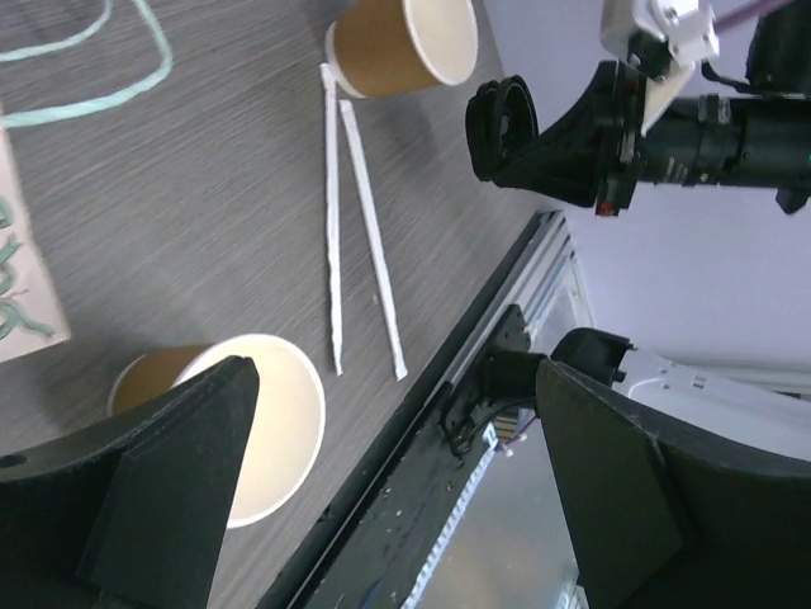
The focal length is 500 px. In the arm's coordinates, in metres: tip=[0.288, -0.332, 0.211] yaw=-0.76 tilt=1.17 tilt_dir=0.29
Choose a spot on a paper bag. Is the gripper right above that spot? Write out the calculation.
Paper bag: pixel (32, 320)
Going straight down, the gripper lands at: (179, 355)
Offset right in the image ≈ -0.069 m
Offset up in the image ≈ 0.014 m
Image right, in the arm's axes = (cos(yaw), sin(yaw)) = (cos(-0.76), sin(-0.76)) = (0.725, -0.689)
Image up, in the arm's axes = (-sin(yaw), cos(yaw)) = (0.689, 0.725)
Move = offset right * image right + offset up * image up = -0.069 * (0.725, -0.689) + 0.014 * (0.689, 0.725) = (-0.040, 0.058) m
Goal = tip + move = (0.288, -0.332) + (-0.040, 0.058) = (0.248, -0.274) m
Length of the move = sqrt((-0.040)^2 + 0.058^2) = 0.070 m
Lined up (within 0.02 m)? 0.070 >= 0.02, so no
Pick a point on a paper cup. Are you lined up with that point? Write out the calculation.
Paper cup: pixel (389, 47)
Going straight down, the gripper lands at: (179, 355)
Offset right in the image ≈ 0.135 m
Offset up in the image ≈ 0.207 m
Image right, in the arm's axes = (cos(yaw), sin(yaw)) = (cos(-0.76), sin(-0.76)) = (0.725, -0.689)
Image up, in the arm's axes = (-sin(yaw), cos(yaw)) = (0.689, 0.725)
Move = offset right * image right + offset up * image up = 0.135 * (0.725, -0.689) + 0.207 * (0.689, 0.725) = (0.240, 0.057) m
Goal = tip + move = (0.288, -0.332) + (0.240, 0.057) = (0.528, -0.275) m
Length of the move = sqrt(0.240^2 + 0.057^2) = 0.247 m
Lined up (within 0.02 m)? 0.247 >= 0.02, so no
